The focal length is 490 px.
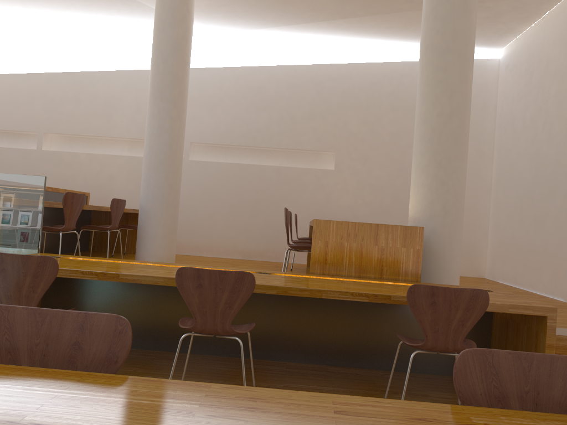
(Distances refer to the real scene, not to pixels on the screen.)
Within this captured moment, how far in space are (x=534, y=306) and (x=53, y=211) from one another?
506 cm

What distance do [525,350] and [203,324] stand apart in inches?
71.4

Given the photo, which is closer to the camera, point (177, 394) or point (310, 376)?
point (177, 394)

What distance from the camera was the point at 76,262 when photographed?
305 cm

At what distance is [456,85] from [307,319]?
2127 mm

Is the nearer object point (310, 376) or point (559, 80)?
point (310, 376)

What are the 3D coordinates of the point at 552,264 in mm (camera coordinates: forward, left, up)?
(5091, -2793, -543)

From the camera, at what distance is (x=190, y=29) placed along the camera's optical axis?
542 cm

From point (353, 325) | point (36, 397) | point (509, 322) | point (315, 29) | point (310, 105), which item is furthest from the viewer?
point (310, 105)

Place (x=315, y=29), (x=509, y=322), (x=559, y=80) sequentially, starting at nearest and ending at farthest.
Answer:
1. (x=509, y=322)
2. (x=559, y=80)
3. (x=315, y=29)

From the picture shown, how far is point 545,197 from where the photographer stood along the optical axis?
5359 millimetres

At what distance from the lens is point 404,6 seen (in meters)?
5.74

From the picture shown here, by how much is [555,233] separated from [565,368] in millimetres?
4573

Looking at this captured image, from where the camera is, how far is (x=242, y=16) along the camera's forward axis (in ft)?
21.1

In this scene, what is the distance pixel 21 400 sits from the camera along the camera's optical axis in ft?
2.75

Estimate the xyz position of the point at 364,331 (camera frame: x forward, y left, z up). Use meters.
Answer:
(3.31, -0.55, -0.80)

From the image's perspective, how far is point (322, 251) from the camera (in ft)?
11.1

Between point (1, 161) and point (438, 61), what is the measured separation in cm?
641

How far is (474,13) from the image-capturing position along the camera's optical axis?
12.7 feet

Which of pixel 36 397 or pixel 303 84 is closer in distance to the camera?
pixel 36 397

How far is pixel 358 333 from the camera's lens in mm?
3316

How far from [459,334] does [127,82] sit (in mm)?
6308

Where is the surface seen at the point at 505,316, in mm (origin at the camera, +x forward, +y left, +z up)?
(3079, -1390, -654)
